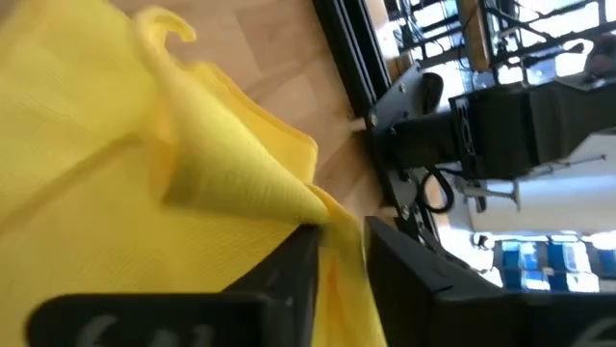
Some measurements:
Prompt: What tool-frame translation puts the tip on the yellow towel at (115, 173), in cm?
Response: 9.5 left; 1.1 up; 3.0 forward

